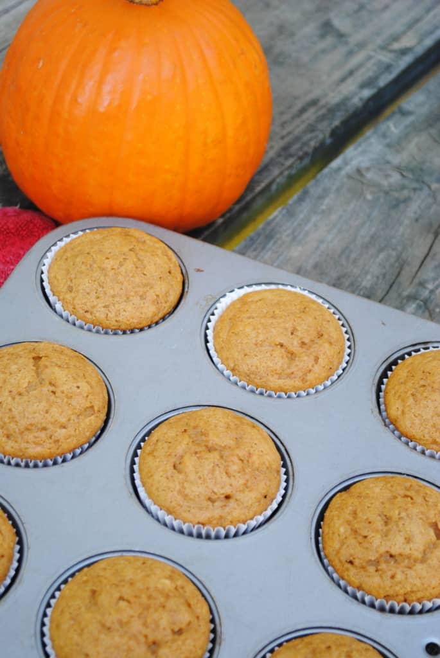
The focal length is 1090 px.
> Is the golden brown muffin seen at [210, 467] more than 40 cm from where the picture was taken?
[1] Yes
[2] No
[1]
> How much further from the camera does the spot at pixel [189, 327] appear to be than the white paper liner seen at [202, 528]?
[1] 16 cm
[2] 8 cm
[2]
> Can you measure the golden brown muffin seen at [210, 467] to the white paper liner seen at [202, 528]?
[1] 4 cm
[2] 3 cm
[2]
> Let me know the depth of the spot at pixel [115, 412].
[1] 33 cm
[2] 12 cm
[3] 20 cm
[4] 53 cm
[4]
> Guess how far the spot at pixel [328, 394] is from the lens.
[1] 55 cm
[2] 115 cm
[1]
